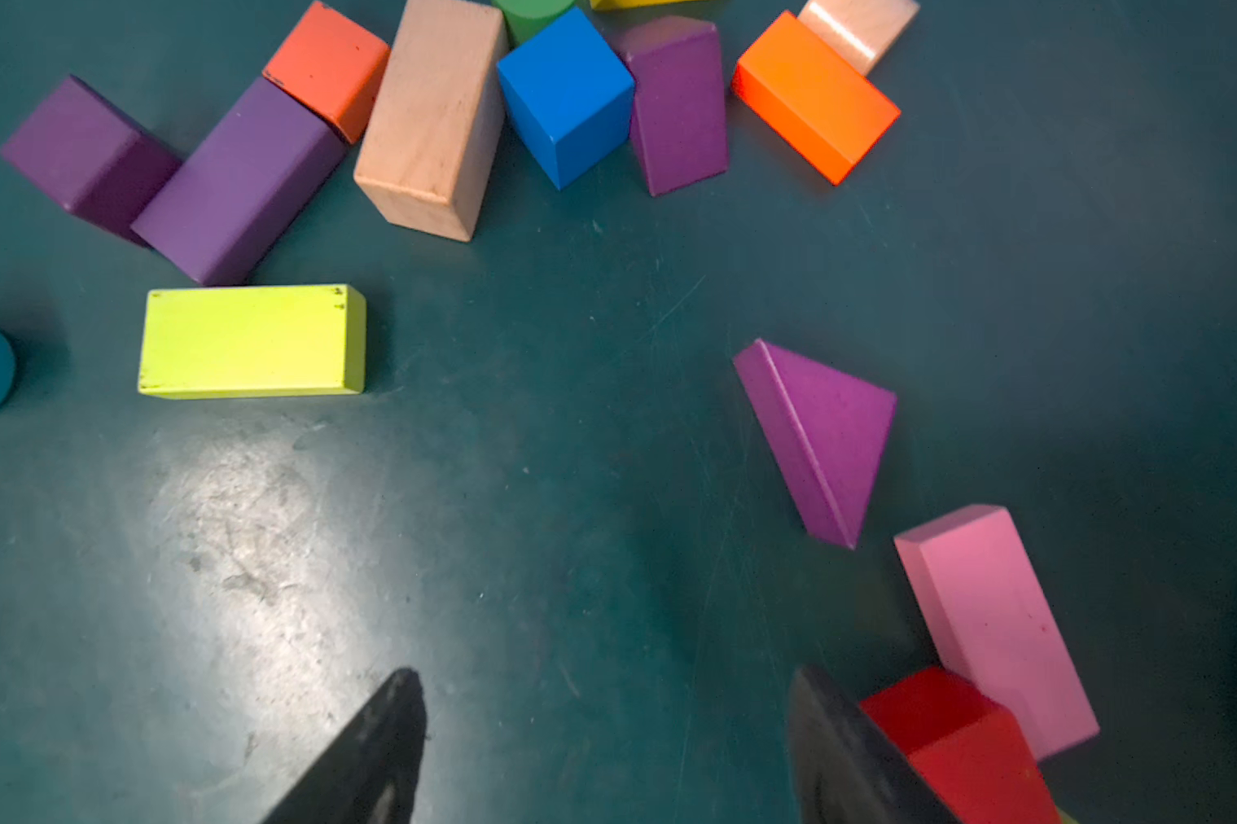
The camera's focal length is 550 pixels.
The red block at [954, 731] or the purple cube at [243, 185], which one's closer?
The red block

Estimate the actual length of the purple cube at [243, 185]. Roughly is fine.
Approximately 61 mm

how far away is the pink block at [965, 558] from the camera in this shot
Roughly is fine.
Approximately 158 mm

